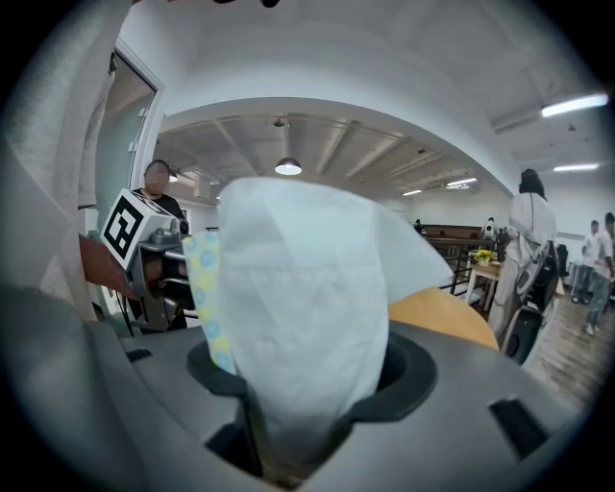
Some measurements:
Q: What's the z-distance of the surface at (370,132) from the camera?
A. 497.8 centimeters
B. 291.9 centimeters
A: B
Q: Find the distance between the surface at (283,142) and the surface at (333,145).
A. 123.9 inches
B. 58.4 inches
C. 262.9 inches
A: B
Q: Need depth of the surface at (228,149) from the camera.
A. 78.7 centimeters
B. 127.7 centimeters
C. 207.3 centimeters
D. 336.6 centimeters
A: D
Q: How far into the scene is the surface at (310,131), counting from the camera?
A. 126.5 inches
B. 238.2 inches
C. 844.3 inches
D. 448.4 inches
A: A
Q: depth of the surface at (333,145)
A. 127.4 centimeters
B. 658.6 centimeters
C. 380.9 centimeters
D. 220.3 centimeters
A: C
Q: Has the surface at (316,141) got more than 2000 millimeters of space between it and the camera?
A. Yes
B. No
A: A
